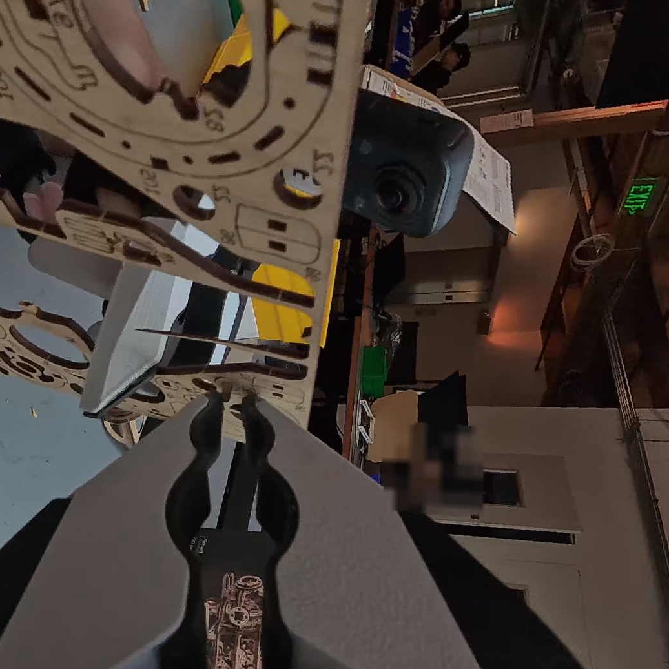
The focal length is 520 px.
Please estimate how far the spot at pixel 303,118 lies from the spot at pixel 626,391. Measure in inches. 233.4 in.
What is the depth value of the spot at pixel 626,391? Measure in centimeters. 535.7 cm.
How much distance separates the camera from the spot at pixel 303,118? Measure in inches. 2.9 in.
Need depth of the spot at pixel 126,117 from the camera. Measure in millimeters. 80 mm.
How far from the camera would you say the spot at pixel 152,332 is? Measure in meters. 0.153 m.
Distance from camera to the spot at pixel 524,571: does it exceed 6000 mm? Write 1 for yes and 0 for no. 0
